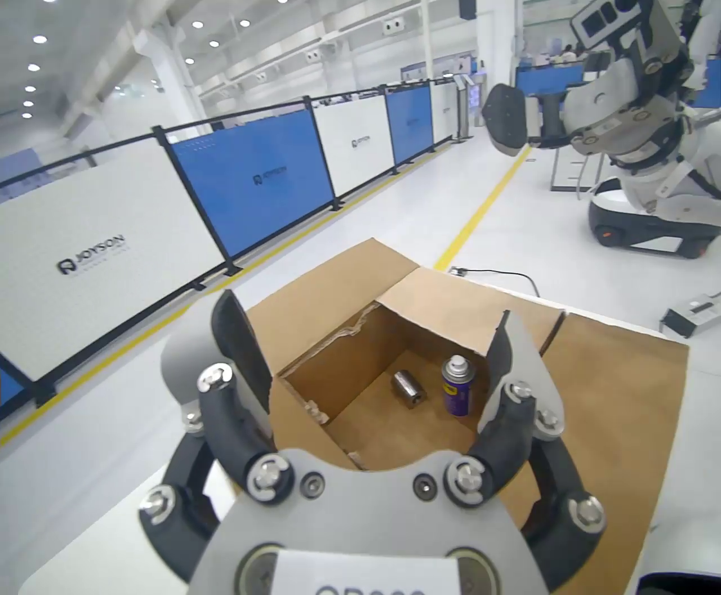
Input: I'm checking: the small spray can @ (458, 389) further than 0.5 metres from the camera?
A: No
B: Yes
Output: A
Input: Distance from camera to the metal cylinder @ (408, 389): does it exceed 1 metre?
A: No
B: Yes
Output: A
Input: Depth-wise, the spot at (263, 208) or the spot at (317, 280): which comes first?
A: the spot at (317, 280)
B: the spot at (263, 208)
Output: A
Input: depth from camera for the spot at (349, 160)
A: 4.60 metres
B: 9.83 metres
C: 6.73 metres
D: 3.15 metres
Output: D
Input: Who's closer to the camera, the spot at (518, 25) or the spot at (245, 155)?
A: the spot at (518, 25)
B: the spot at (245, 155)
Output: B
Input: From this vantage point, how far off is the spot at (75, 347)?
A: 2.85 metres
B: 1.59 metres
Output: B
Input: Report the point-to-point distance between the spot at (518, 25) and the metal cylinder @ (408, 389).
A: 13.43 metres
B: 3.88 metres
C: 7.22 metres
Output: C
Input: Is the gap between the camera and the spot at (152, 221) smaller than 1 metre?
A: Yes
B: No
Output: B
